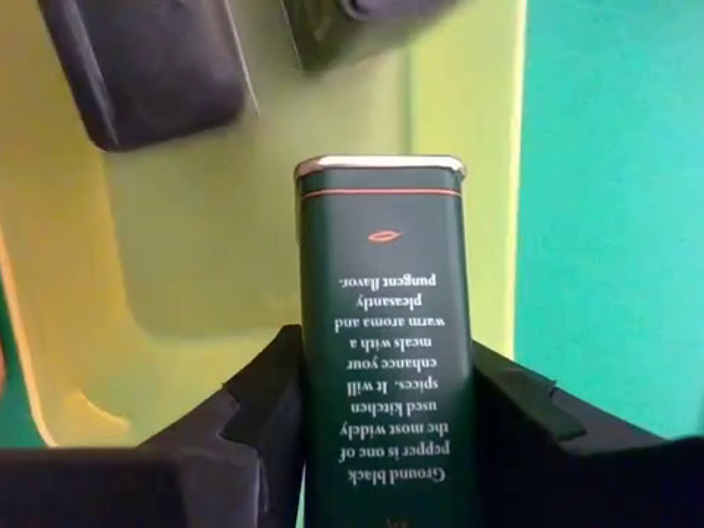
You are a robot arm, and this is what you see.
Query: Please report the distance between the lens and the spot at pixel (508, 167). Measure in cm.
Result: 19.2 cm.
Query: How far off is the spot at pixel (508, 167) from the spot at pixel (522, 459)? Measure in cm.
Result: 14.7 cm.
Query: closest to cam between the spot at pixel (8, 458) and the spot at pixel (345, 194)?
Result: The spot at pixel (8, 458).
